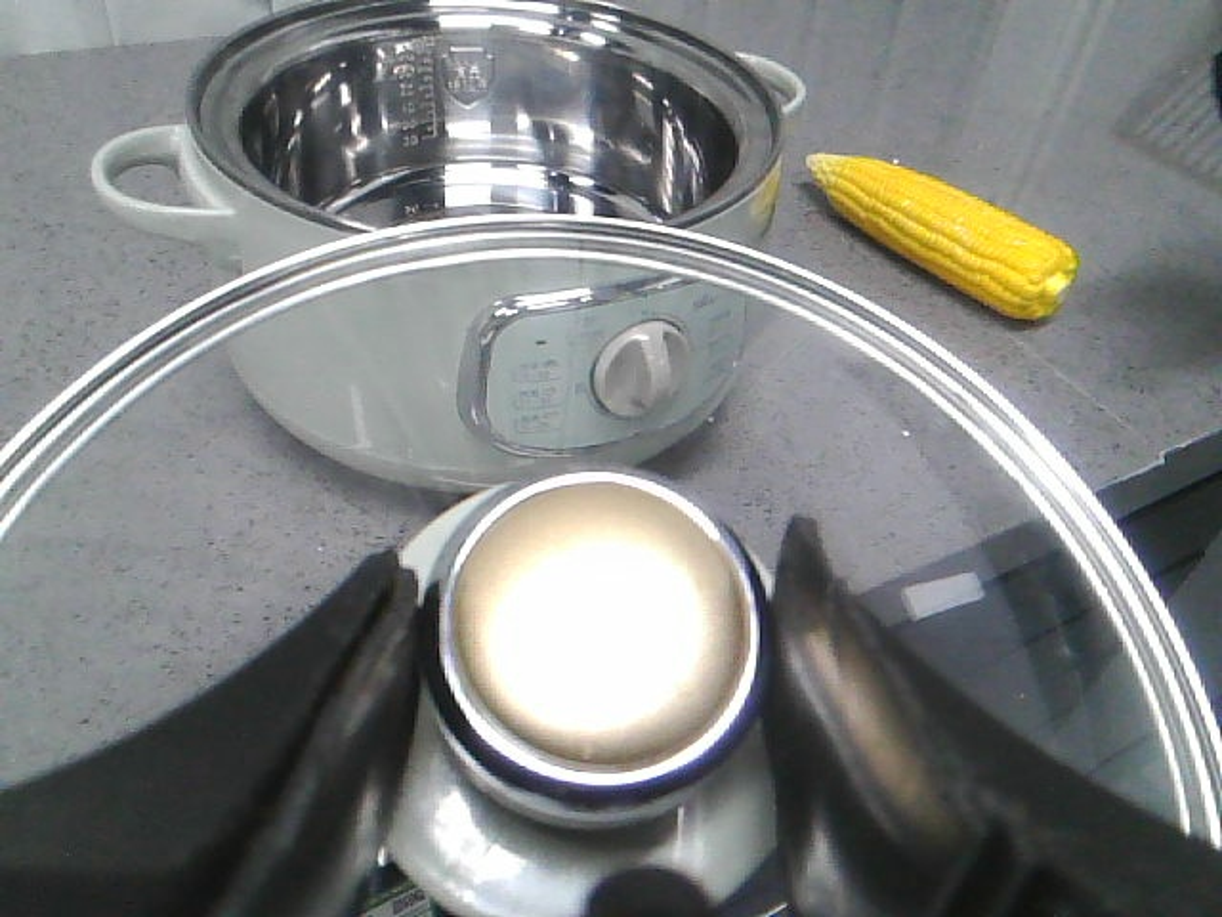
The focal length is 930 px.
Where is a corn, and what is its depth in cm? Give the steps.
Pixel: (965, 239)
Edges: (917, 263), (956, 188)
Size in the image = √((956 − 917)² + (263 − 188)²) = 85 px
True size ≈ 4.7 cm
Distance = focal length × true size / size in the image = 930 × 4.7 / 85 = 51.4 cm
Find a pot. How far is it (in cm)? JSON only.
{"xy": [340, 119], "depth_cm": 45.5}
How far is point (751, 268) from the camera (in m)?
0.215
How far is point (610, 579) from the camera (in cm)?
11.0
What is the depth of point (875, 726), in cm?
8.6
